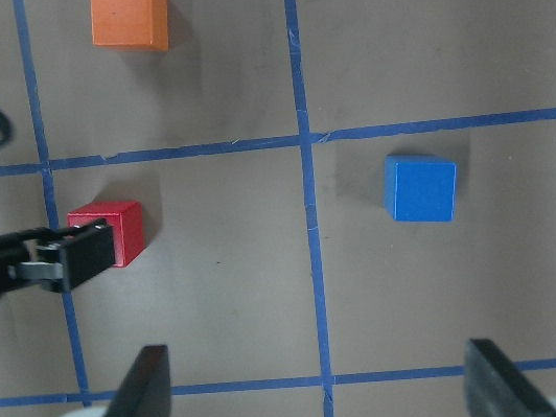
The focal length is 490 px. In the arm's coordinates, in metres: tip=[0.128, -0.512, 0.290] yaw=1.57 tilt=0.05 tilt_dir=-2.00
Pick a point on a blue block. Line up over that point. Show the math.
Blue block: pixel (418, 180)
Where the gripper would land: (306, 211)
Error right in the image ≈ 0.091 m
Error up in the image ≈ 0.032 m
Image right, in the arm's axes = (cos(yaw), sin(yaw)) = (cos(1.57), sin(1.57)) = (0.001, 1.000)
Image up, in the arm's axes = (-sin(yaw), cos(yaw)) = (-1.000, 0.001)
Move = error right · image right + error up · image up = 0.091 · (0.001, 1.000) + 0.032 · (-1.000, 0.001) = (-0.032, 0.091) m
New position = tip + move = (0.128, -0.512) + (-0.032, 0.091) = (0.096, -0.421) m
Distance to move = √((-0.032)² + 0.091²) = 0.096 m
Lined up already (within 0.02 m)? 0.096 ≥ 0.02, so no
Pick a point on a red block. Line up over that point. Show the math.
Red block: pixel (121, 214)
Where the gripper would land: (306, 211)
Error right in the image ≈ -0.158 m
Error up in the image ≈ 0.007 m
Image right, in the arm's axes = (cos(yaw), sin(yaw)) = (cos(1.57), sin(1.57)) = (0.001, 1.000)
Image up, in the arm's axes = (-sin(yaw), cos(yaw)) = (-1.000, 0.001)
Move = error right · image right + error up · image up = -0.158 · (0.001, 1.000) + 0.007 · (-1.000, 0.001) = (-0.007, -0.158) m
New position = tip + move = (0.128, -0.512) + (-0.007, -0.158) = (0.121, -0.670) m
Distance to move = √((-0.007)² + (-0.158)²) = 0.158 m
Lined up already (within 0.02 m)? 0.158 ≥ 0.02, so no
